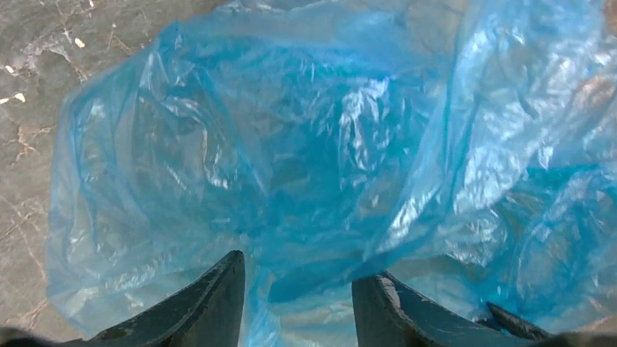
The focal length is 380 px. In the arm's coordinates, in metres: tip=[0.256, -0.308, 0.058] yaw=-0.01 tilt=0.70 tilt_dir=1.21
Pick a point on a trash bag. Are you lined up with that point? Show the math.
Trash bag: at (351, 138)
Going straight down, the gripper lands at: (284, 244)
Offset right in the picture ≈ 0.032 m
Offset up in the picture ≈ 0.045 m
Picture right, in the arm's axes = (cos(yaw), sin(yaw)) = (cos(-0.01), sin(-0.01)) = (1.000, -0.010)
Picture up, in the arm's axes = (-sin(yaw), cos(yaw)) = (0.010, 1.000)
Move = offset right × picture right + offset up × picture up = 0.032 × (1.000, -0.010) + 0.045 × (0.010, 1.000) = (0.032, 0.045) m
Goal = tip + move = (0.256, -0.308) + (0.032, 0.045) = (0.288, -0.263) m
Length of the move = √(0.032² + 0.045²) = 0.055 m
Lined up (within 0.02 m)? 0.055 ≥ 0.02, so no
